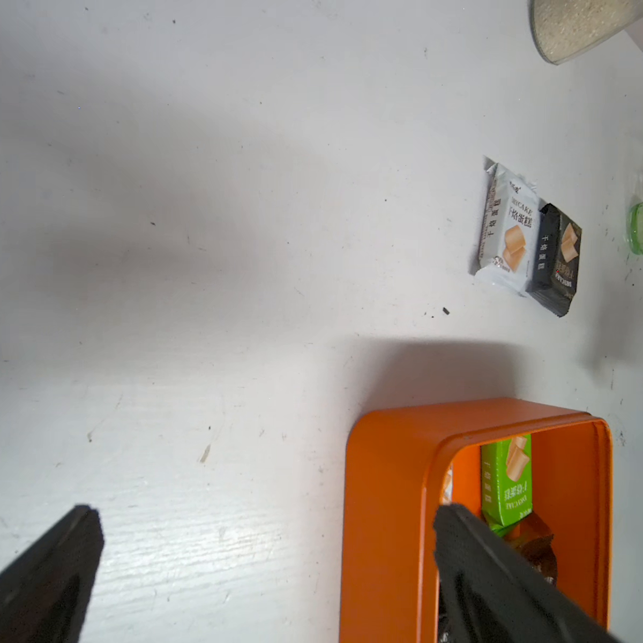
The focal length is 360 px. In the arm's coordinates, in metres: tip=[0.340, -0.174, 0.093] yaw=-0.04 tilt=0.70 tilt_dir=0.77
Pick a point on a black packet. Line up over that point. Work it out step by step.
Black packet: pixel (560, 239)
Spot straight below the gripper: (182, 436)
Offset right in the image ≈ 0.315 m
Offset up in the image ≈ 0.112 m
Image right, in the arm's axes = (cos(yaw), sin(yaw)) = (cos(-0.04), sin(-0.04)) = (0.999, -0.040)
Image up, in the arm's axes = (-sin(yaw), cos(yaw)) = (0.040, 0.999)
Move = offset right · image right + offset up · image up = 0.315 · (0.999, -0.040) + 0.112 · (0.040, 0.999) = (0.319, 0.099) m
New position = tip + move = (0.340, -0.174) + (0.319, 0.099) = (0.659, -0.075) m
Distance to move = √(0.319² + 0.099²) = 0.334 m
Lined up before moving (within 0.02 m)? 0.334 ≥ 0.02, so no
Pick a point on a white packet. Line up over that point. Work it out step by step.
White packet: pixel (509, 212)
Spot straight below the gripper: (182, 436)
Offset right in the image ≈ 0.239 m
Offset up in the image ≈ 0.123 m
Image right, in the arm's axes = (cos(yaw), sin(yaw)) = (cos(-0.04), sin(-0.04)) = (0.999, -0.040)
Image up, in the arm's axes = (-sin(yaw), cos(yaw)) = (0.040, 0.999)
Move = offset right · image right + offset up · image up = 0.239 · (0.999, -0.040) + 0.123 · (0.040, 0.999) = (0.244, 0.113) m
New position = tip + move = (0.340, -0.174) + (0.244, 0.113) = (0.584, -0.061) m
Distance to move = √(0.244² + 0.113²) = 0.269 m
Lined up before moving (within 0.02 m)? 0.269 ≥ 0.02, so no
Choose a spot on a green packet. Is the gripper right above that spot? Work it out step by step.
Green packet: pixel (506, 470)
Spot straight below the gripper: (182, 436)
Offset right in the image ≈ 0.221 m
Offset up in the image ≈ -0.049 m
Image right, in the arm's axes = (cos(yaw), sin(yaw)) = (cos(-0.04), sin(-0.04)) = (0.999, -0.040)
Image up, in the arm's axes = (-sin(yaw), cos(yaw)) = (0.040, 0.999)
Move = offset right · image right + offset up · image up = 0.221 · (0.999, -0.040) + (-0.049) · (0.040, 0.999) = (0.219, -0.058) m
New position = tip + move = (0.340, -0.174) + (0.219, -0.058) = (0.559, -0.232) m
Distance to move = √(0.219² + (-0.058)²) = 0.227 m
Lined up (within 0.02 m)? 0.227 ≥ 0.02, so no
